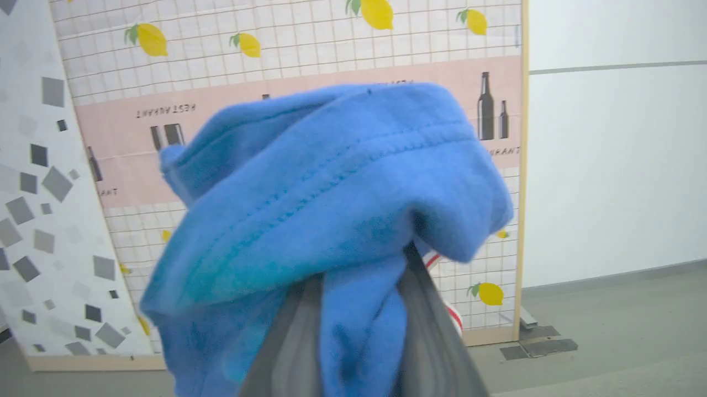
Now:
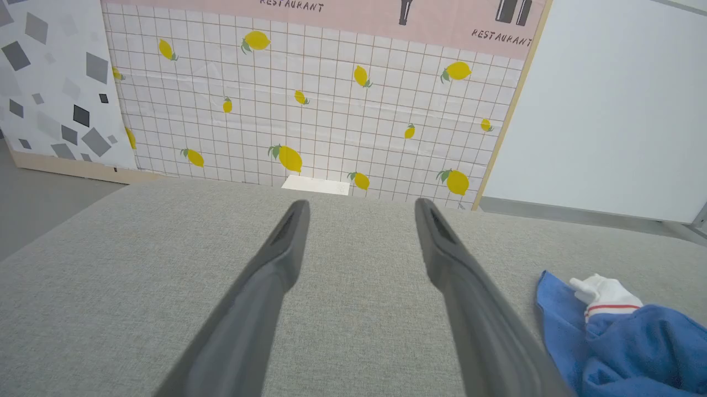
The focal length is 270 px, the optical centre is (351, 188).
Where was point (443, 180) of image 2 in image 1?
[474, 294]
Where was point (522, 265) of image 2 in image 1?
out of view
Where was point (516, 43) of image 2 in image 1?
[505, 154]
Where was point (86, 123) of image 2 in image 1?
[98, 319]
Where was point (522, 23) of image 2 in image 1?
[506, 135]
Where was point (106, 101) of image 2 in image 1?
[116, 296]
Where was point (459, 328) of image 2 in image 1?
on the gripper
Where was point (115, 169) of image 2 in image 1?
[131, 357]
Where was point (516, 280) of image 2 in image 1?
out of view
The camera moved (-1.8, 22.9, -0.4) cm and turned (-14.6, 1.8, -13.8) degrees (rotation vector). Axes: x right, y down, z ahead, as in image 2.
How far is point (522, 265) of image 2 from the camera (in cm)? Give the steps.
Same point in image 1: out of view, so can't triangulate
Depth ≈ 32.5 cm
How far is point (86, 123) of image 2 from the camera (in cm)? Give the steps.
Same point in image 1: (98, 319)
Lens distortion: too large to triangulate
Depth ≈ 91.4 cm
